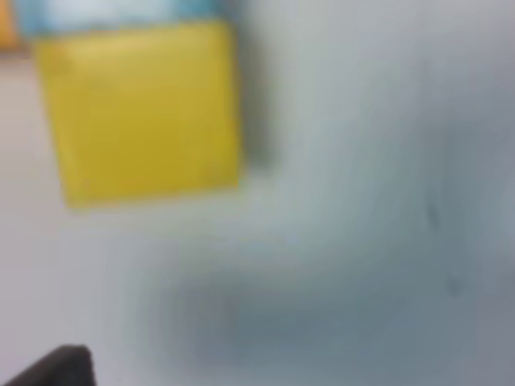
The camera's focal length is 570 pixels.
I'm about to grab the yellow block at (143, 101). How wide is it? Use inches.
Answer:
1.6 in
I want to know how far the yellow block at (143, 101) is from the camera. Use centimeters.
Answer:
12.5 cm
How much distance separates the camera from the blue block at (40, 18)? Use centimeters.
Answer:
11.9 cm
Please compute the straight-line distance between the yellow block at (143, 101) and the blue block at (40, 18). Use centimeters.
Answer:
2.6 cm
